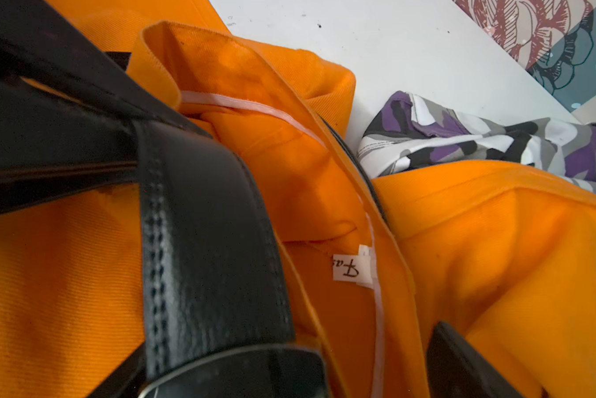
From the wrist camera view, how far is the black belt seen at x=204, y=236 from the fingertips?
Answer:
About 5 centimeters
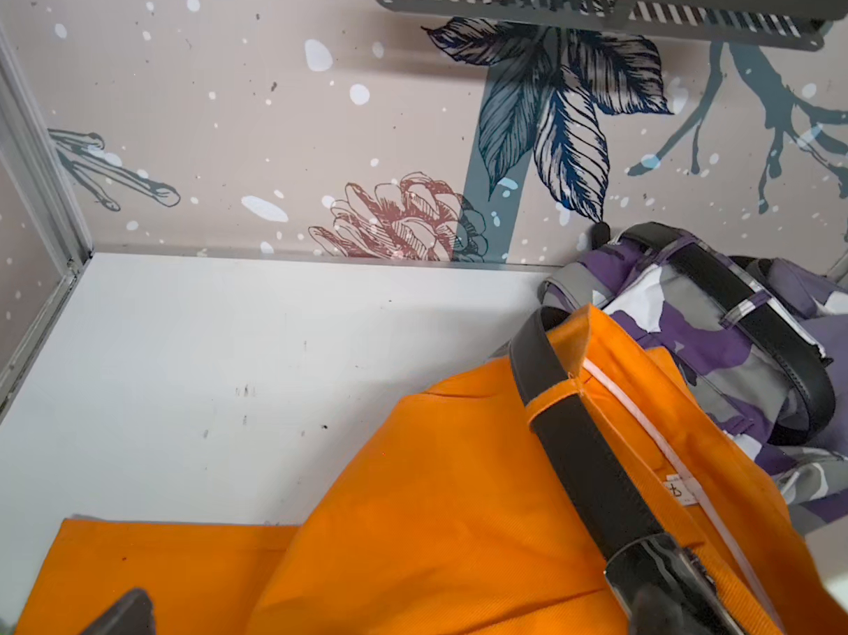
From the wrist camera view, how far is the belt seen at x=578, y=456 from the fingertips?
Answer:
About 22 centimeters
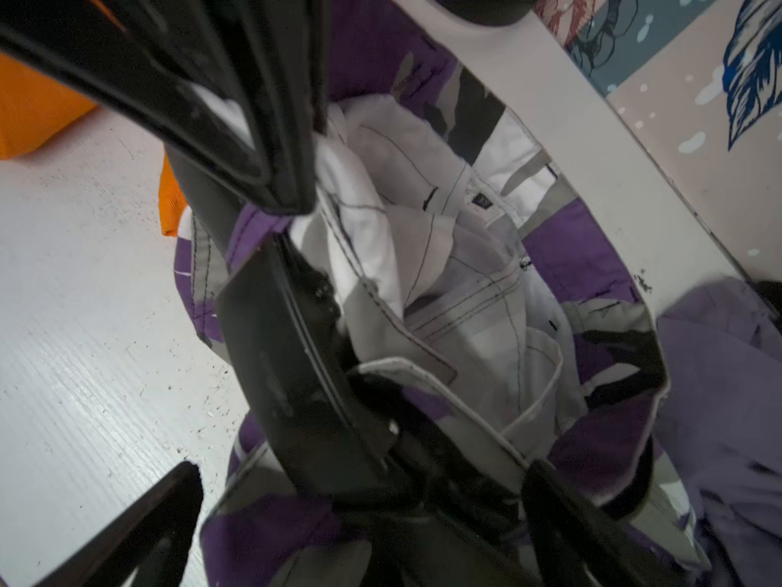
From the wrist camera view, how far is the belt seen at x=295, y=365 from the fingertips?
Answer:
About 4 centimeters
